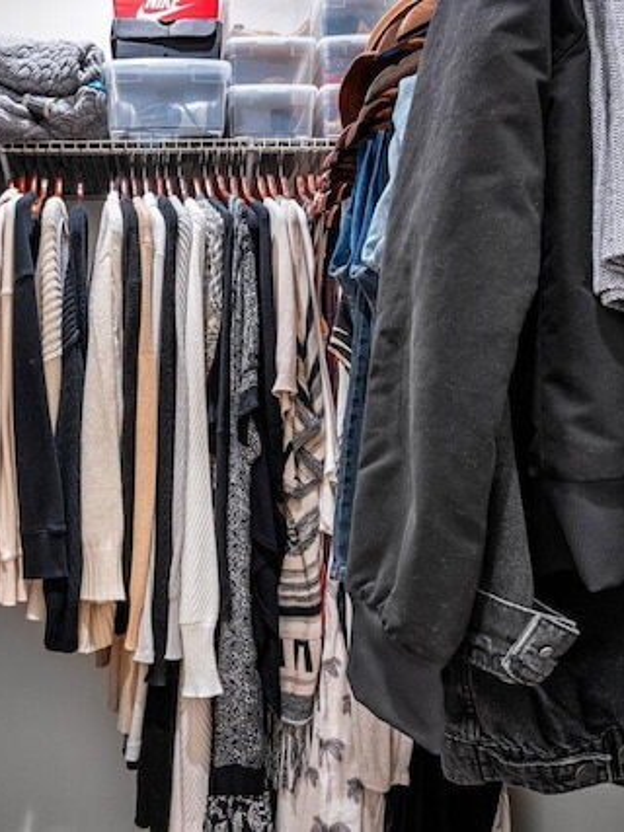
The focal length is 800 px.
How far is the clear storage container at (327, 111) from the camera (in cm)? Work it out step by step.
Edges: (329, 83), (329, 138)
True size ≈ 11.2 cm
Size in pixels = 138 - 83 = 55 px
Depth = focal length * true size / size in pixels = 800 * 11.2 / 55 = 162.9 cm
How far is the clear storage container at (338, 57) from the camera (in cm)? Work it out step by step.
Edges: (317, 44), (367, 44)
True size ≈ 10.2 cm
Size in pixels = 367 - 317 = 50 px
Depth = focal length * true size / size in pixels = 800 * 10.2 / 50 = 163.2 cm
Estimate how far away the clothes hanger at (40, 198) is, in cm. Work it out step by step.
Edges: (45, 176), (35, 219)
True size ≈ 9.1 cm
Size in pixels = sqrt((45 - 35)^2 + (219 - 176)^2) = 44 px
Depth = focal length * true size / size in pixels = 800 * 9.1 / 44 = 165.5 cm
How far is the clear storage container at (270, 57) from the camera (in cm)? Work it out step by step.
Edges: (223, 57), (316, 57)
True size ≈ 19.7 cm
Size in pixels = 316 - 223 = 93 px
Depth = focal length * true size / size in pixels = 800 * 19.7 / 93 = 169.5 cm
